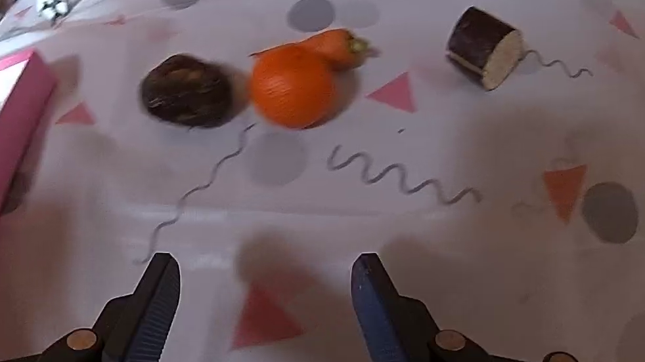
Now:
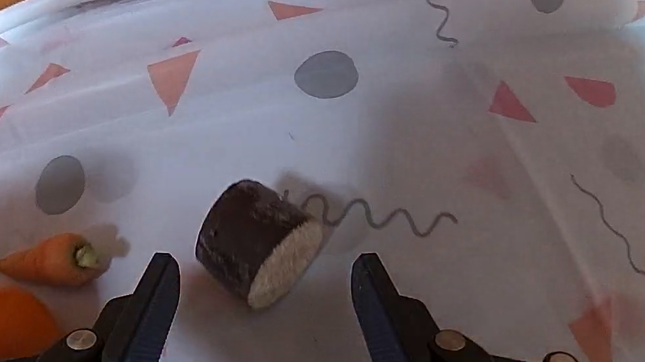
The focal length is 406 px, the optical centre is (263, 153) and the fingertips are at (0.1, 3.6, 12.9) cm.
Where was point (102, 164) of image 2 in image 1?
[349, 5]
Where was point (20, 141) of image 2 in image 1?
out of view
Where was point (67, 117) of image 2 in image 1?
out of view
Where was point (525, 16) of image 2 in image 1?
out of view
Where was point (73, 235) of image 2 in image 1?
[346, 31]
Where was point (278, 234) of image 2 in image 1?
[501, 33]
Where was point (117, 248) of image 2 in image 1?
[370, 52]
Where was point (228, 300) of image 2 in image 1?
[466, 80]
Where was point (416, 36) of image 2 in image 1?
out of view
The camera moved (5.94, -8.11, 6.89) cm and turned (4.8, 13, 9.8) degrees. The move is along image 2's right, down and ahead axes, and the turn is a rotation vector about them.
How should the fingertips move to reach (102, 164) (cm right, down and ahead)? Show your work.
In image 1: (349, 5)
Lens distortion: too large to triangulate
Depth by eye ≈ 18.2 cm
Right of the camera ≈ -7.6 cm
Down from the camera ≈ 0.5 cm
Offset = (right, down, depth) − fingertips = (-7.6, 0.5, 18.2) − (0.1, 3.6, 12.9) = (-7.7, -3.1, 5.3) cm
Between the fingers? no
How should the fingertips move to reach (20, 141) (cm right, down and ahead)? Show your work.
In image 1: out of view, so can't triangulate
Depth by eye ≈ 18.9 cm
Right of the camera ≈ -13.0 cm
Down from the camera ≈ -0.6 cm
Offset = (right, down, depth) − fingertips = (-13.0, -0.6, 18.9) − (0.1, 3.6, 12.9) = (-13.1, -4.2, 6.0) cm
Between the fingers? no
